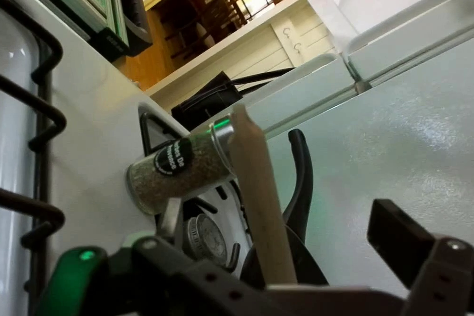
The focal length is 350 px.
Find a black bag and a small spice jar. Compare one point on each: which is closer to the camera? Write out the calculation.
Black bag: pixel (218, 95), depth ~ 156.1 cm
Small spice jar: pixel (186, 168), depth ~ 23.4 cm
Comparison: 23.4 < 156.1
Answer: small spice jar
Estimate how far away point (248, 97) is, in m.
0.70
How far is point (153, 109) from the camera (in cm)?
36.1
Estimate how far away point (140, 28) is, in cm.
48.8
